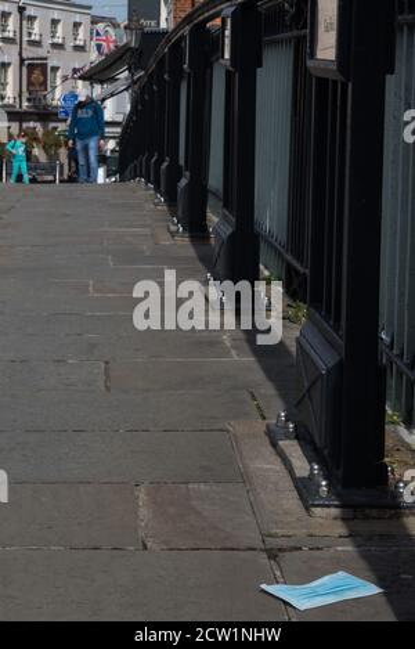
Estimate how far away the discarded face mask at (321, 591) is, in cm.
396.1
